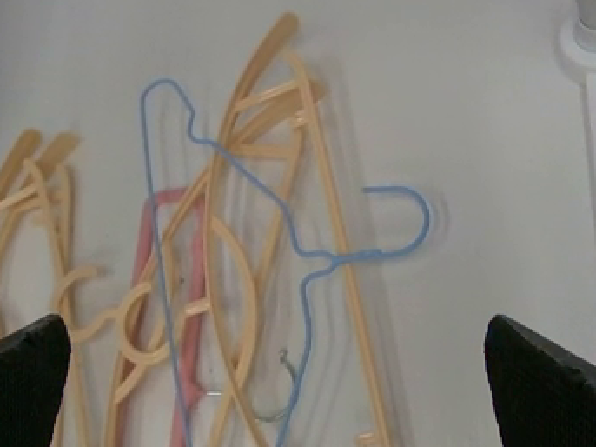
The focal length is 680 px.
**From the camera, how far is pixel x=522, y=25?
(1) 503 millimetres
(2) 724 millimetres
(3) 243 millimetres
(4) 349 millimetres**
(1)

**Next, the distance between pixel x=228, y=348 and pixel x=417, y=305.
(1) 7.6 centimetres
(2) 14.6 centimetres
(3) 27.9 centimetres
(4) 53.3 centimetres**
(2)

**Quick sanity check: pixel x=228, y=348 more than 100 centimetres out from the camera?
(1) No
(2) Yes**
(1)

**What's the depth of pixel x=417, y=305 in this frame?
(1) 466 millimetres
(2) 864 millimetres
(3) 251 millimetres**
(1)

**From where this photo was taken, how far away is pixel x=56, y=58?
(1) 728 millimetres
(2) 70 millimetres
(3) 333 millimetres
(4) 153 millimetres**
(1)

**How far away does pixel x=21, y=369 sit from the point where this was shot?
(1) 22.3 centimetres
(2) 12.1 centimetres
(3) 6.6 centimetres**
(2)

